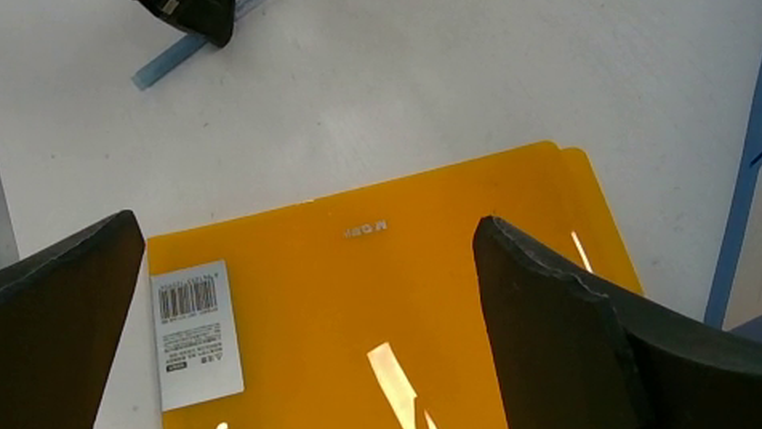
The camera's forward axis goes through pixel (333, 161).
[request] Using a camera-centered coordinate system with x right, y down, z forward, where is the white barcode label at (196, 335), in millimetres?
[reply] (-71, 90, 323)
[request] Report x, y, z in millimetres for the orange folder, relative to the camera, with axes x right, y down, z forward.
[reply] (14, 127, 298)
